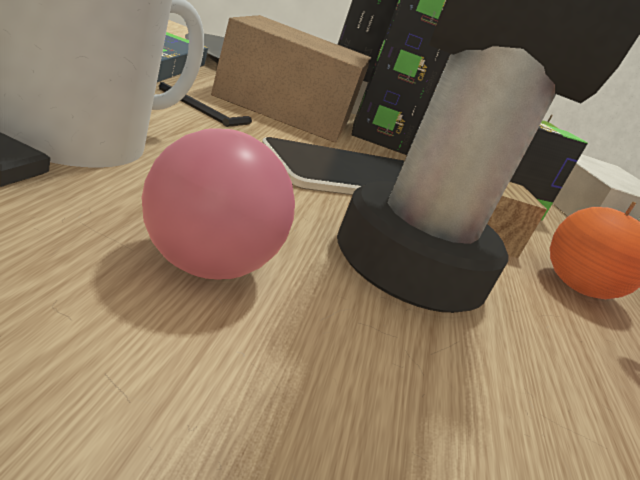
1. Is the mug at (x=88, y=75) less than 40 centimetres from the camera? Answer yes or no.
yes
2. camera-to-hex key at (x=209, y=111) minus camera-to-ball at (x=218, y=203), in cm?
The depth gap between the ball at (x=218, y=203) and the farther hex key at (x=209, y=111) is 24.1 centimetres.
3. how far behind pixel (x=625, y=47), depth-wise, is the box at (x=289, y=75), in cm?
The range offset of the box at (x=289, y=75) beyond pixel (x=625, y=47) is 26.0 centimetres.
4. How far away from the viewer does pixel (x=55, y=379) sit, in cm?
In this image, the depth of pixel (x=55, y=379) is roughly 16.8 centimetres.
